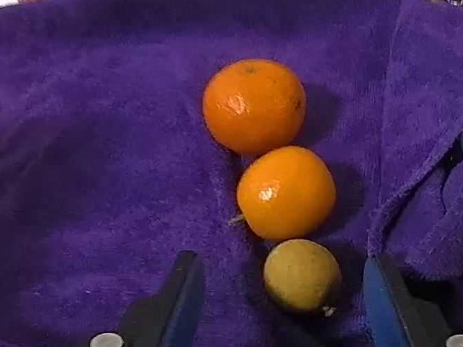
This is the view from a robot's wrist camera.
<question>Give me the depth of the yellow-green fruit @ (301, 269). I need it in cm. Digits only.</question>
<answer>12.5</answer>
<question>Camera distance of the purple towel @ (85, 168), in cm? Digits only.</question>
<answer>18.0</answer>
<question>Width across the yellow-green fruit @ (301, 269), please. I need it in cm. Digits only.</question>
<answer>2.4</answer>
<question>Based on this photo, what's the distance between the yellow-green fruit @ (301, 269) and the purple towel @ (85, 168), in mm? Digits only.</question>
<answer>114</answer>
